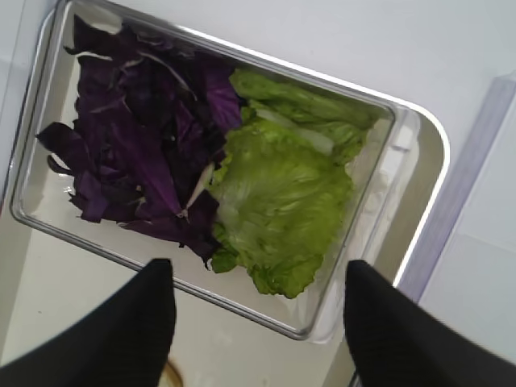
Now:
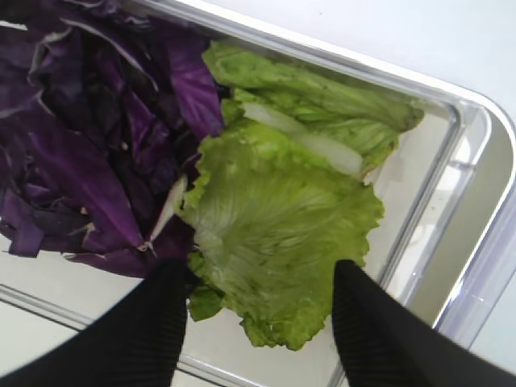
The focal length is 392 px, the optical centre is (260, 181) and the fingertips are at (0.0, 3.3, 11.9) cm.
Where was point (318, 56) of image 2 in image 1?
[306, 77]
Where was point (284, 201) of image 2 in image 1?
[283, 176]
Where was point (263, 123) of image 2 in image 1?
[269, 121]
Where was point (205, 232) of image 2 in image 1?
[226, 205]
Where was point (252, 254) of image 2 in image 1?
[260, 217]
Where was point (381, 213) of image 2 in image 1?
[351, 187]
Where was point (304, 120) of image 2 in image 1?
[297, 121]
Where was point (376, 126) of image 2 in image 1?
[346, 126]
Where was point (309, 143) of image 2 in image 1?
[299, 132]
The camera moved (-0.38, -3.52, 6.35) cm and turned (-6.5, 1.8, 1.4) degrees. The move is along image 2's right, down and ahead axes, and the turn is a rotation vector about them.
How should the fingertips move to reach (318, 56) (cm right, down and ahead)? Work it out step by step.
Same point in image 1: (306, 77)
Lens distortion: small
Corrected for the turn = (306, 77) rotated by (6.5, -1.8, -1.4) degrees = (292, 27)
Shift in y = 27 - 56 = -29 px
Pixels from centre = 27 - 181 = -154 px
Depth = (focal length · move down - pixels from centre · move ahead) / shift = (392 · (-3.52) - (-154) · 6.35) / (-29) = (-1379.84 - (-977.9)) / (-29) = -401.94 / (-29) = 13.9 cm
Right of the camera = (x - centre x) · depth / focal length = (318 - 260) · 13.9 / 392 = 2.1 cm
Down from the camera = (y - centre y) · depth / focal length = (56 - 181) · 13.9 / 392 = -4.4 cm
Offset = (right, down, depth) - fingertips = (2.1, -4.4, 13.9) - (0.0, 3.3, 11.9) = (2.1, -7.7, 2.0) cm
Between the fingers? no
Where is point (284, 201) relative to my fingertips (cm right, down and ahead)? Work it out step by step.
Same point in image 1: (283, 176)
Lens distortion: small
Corrected for the turn = (283, 176) rotated by (6.5, -1.8, -1.4) degrees = (270, 131)
Shift in y = 131 - 201 = -70 px
Pixels from centre = 131 - 181 = -50 px
Depth = (focal length · move down - pixels from centre · move ahead) / shift = (392 · (-3.52) - (-50) · 6.35) / (-70) = (-1379.84 - (-317.5)) / (-70) = -1062.34 / (-70) = 15.2 cm
Right of the camera = (x - centre x) · depth / focal length = (284 - 260) · 15.2 / 392 = 0.9 cm
Down from the camera = (y - centre y) · depth / focal length = (201 - 181) · 15.2 / 392 = 0.8 cm
Offset = (right, down, depth) - fingertips = (0.9, 0.8, 15.2) - (0.0, 3.3, 11.9) = (0.9, -2.5, 3.3) cm
Between the fingers? no
